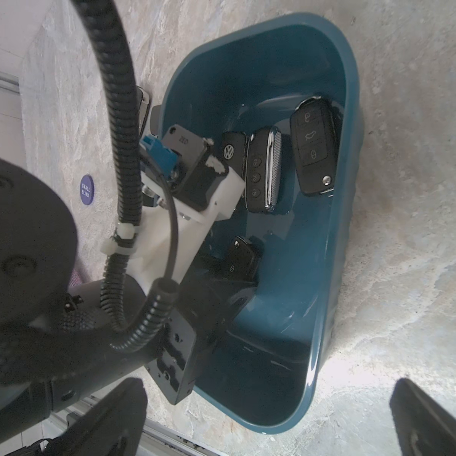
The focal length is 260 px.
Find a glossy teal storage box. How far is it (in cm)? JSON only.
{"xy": [242, 81], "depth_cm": 21.4}
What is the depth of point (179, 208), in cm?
15.4
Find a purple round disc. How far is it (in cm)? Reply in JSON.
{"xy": [87, 182], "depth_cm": 46.1}
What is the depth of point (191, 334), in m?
0.16
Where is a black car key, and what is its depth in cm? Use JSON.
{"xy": [310, 121], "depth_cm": 19.1}
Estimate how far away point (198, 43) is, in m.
0.29
